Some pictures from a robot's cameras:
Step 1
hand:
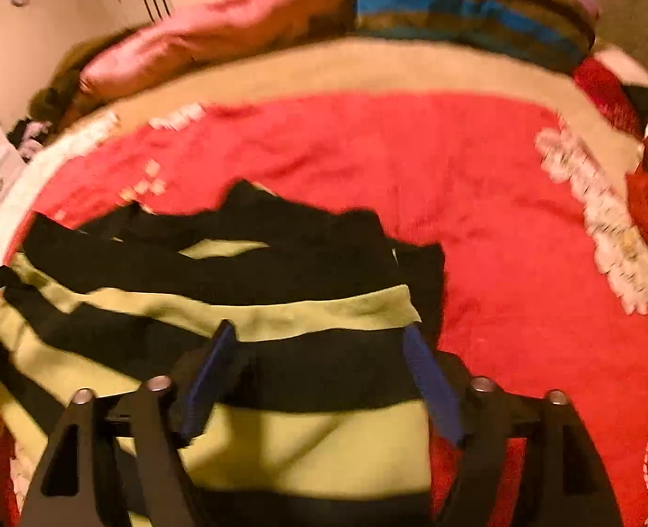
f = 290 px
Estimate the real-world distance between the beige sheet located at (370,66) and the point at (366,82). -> 3.1 in
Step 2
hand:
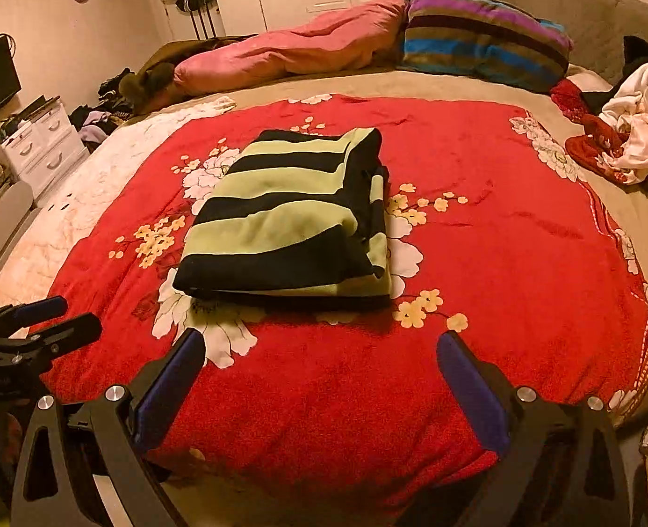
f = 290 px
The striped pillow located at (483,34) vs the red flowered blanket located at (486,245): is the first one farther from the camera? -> yep
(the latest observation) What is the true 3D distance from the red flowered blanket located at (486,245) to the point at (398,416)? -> 7.8 in
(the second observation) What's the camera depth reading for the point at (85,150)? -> 50.9 in
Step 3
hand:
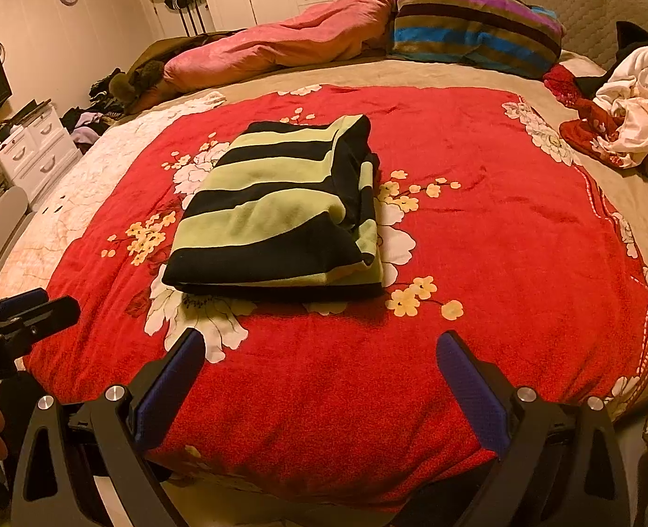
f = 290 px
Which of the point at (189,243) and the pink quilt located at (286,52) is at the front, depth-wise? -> the point at (189,243)
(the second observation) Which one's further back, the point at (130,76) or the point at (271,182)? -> the point at (130,76)
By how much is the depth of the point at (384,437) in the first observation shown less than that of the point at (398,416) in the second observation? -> 2.9 in
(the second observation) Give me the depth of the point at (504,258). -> 10.0 in
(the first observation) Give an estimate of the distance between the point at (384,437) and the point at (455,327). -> 2.9 in
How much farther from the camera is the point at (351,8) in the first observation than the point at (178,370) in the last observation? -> 15.7 in
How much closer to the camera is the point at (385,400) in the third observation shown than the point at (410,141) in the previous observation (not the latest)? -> 9.7 in
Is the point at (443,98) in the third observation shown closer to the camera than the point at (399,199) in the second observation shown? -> nope
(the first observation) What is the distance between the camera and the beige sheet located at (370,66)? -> 15.4 in
